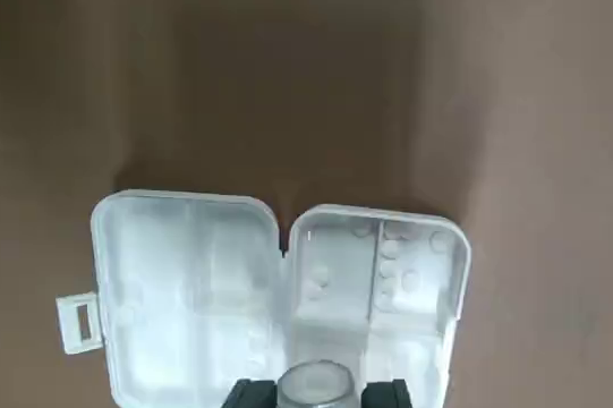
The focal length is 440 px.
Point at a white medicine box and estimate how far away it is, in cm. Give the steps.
Position in the image: (201, 308)
Endpoints: (65, 297), (456, 325)
Size in pixels = sqrt((456 - 65)**2 + (325 - 297)**2) = 392 px
True size ~ 16.0 cm
Distance from the camera = focal length * true size / size in pixels = 440 * 16.0 / 392 = 18.0 cm
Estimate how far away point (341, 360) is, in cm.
20.1
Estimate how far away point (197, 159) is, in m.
0.19
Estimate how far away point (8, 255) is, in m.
0.21
